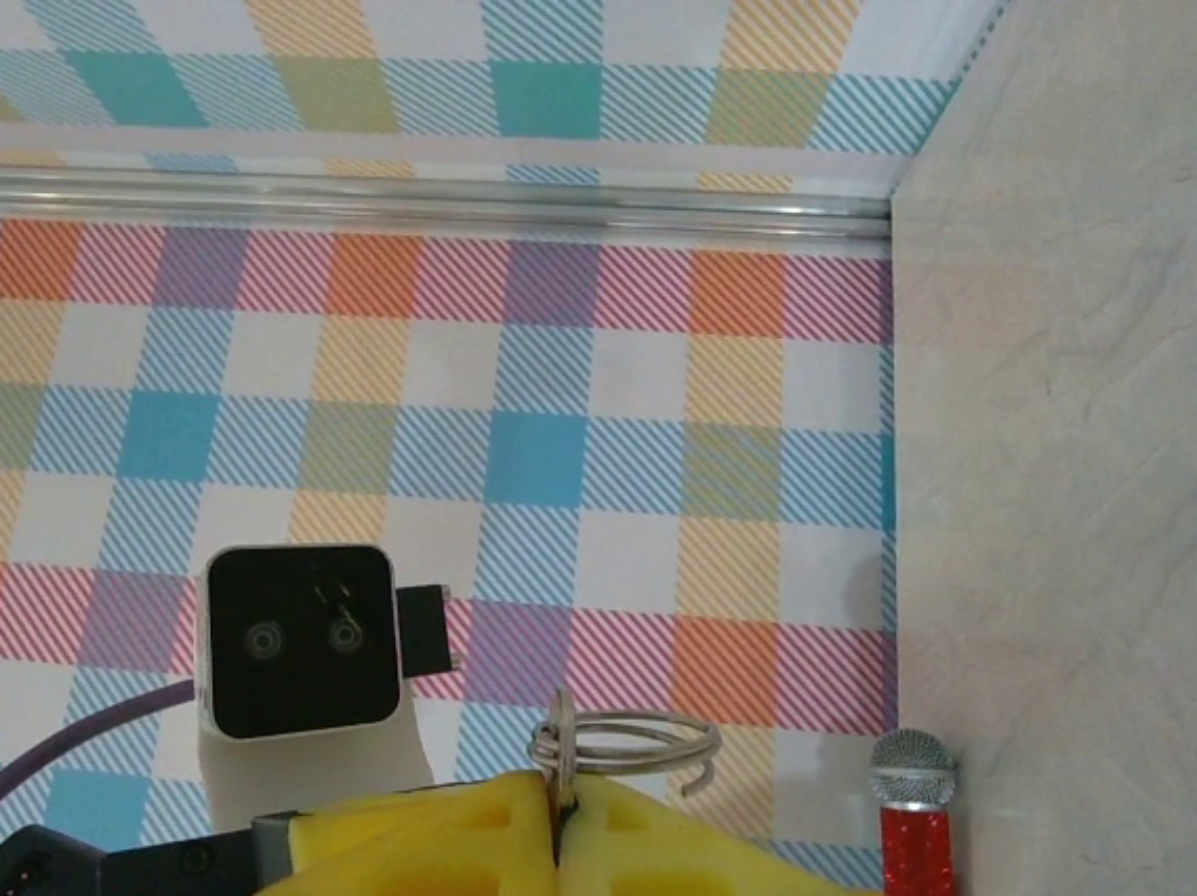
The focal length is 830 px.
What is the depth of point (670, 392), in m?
0.752
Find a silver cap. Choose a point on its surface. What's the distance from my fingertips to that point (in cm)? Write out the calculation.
Where the fingertips would meet: at (552, 819), depth ≈ 9.3 cm
Silver cap: at (911, 762), depth ≈ 48.9 cm
Forward = object depth - fingertip depth = 48.9 - 9.3 = 39.6 cm
Right of the fingertips ≈ 22.0 cm
Down from the fingertips ≈ 11.7 cm
Distance = √(forward² + right² + down²) = √(39.6² + 22.0² + 11.7²) = 46.8 cm
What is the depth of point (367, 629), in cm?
19.2
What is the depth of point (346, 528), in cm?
73.9
